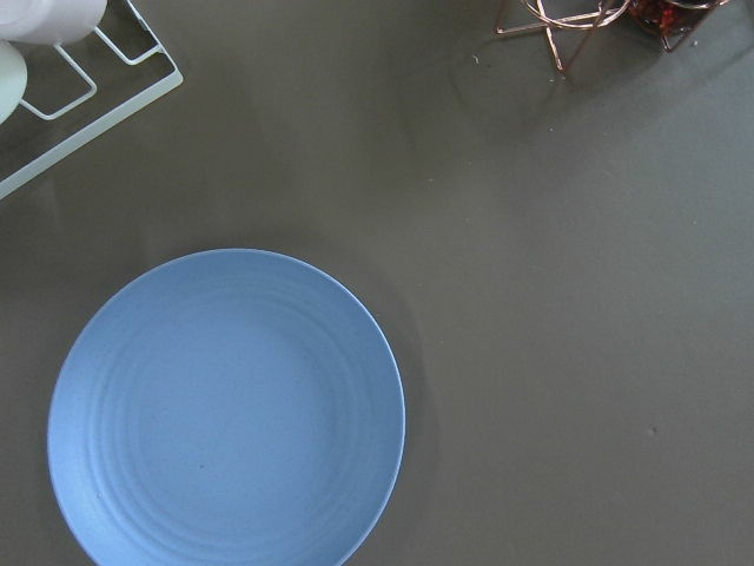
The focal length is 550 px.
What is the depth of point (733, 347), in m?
0.390
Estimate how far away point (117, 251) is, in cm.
39.7
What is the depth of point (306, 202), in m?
0.406
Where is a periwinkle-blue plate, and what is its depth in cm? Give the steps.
Pixel: (229, 413)
Endpoints: (51, 407), (403, 407)
Span in pixels = 403 − 51 = 352 px
Real span ≈ 22.3 cm
Depth = focal length × real span / span in pixels = 550 × 22.3 / 352 = 34.8 cm
